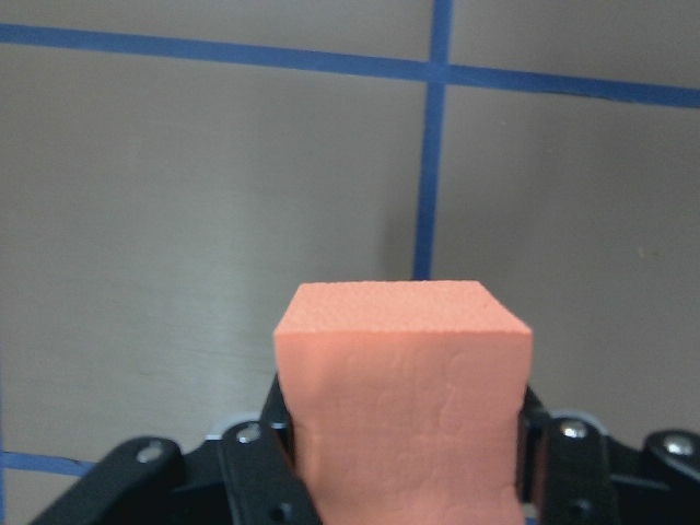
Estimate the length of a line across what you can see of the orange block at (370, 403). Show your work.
True size ≈ 5.6 cm
Endpoints: (287, 403), (521, 403)
Size in pixels = 521 − 287 = 234 px
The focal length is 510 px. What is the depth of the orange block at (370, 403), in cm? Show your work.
Distance from the camera = focal length × true size ÷ size in pixels = 510 × 5.6 ÷ 234 = 12.2 cm
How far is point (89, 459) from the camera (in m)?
0.285
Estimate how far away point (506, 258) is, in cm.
26.3
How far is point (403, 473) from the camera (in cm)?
12.4
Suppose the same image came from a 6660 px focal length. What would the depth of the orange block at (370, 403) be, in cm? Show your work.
Distance from the camera = focal length × true size ÷ size in pixels = 6660 × 5.6 ÷ 234 = 159.4 cm
